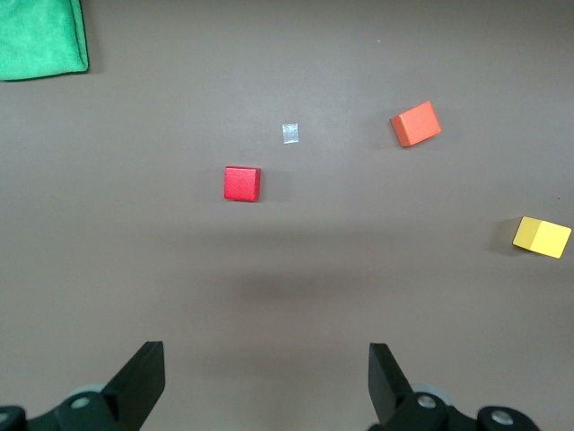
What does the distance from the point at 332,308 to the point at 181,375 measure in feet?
0.994

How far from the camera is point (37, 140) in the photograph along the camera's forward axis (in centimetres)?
57.1

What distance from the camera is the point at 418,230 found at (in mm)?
583

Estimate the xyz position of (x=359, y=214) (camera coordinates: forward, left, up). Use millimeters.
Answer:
(581, -116, 9)

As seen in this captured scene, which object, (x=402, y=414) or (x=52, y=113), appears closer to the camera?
(x=402, y=414)

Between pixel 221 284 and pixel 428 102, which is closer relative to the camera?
pixel 428 102

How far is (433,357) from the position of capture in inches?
24.29

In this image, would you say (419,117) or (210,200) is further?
(210,200)

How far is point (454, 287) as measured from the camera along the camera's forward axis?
0.597 metres

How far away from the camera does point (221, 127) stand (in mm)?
563

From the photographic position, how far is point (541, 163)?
0.562 meters

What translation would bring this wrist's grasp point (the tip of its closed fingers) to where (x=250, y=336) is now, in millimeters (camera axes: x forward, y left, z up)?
(453, 59, -145)

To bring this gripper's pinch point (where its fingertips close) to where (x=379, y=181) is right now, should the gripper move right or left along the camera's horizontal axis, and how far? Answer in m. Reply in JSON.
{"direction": "right", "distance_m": 0.158}

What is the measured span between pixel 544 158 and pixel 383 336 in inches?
15.67

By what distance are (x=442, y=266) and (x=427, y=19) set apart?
0.396m

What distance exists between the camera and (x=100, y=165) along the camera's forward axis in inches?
22.67

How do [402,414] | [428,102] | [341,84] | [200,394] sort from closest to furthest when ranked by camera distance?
[402,414] → [428,102] → [341,84] → [200,394]

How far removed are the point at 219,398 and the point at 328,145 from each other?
496 mm

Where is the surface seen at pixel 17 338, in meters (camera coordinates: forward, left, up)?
(0.627, 0.495, -0.217)

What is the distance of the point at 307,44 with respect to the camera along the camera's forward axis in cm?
54.1

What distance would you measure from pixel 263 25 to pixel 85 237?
1.505 feet

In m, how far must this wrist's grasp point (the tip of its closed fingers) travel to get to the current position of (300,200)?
0.427

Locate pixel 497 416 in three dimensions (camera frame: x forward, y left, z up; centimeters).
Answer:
(9.6, -5.8, -5.5)

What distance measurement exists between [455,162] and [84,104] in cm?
61.1

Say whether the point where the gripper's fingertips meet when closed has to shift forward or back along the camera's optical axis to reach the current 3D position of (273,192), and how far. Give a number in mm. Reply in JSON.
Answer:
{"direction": "forward", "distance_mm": 414}

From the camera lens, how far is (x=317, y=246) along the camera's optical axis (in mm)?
590

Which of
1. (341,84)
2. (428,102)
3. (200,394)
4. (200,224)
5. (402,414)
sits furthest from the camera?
(200,394)
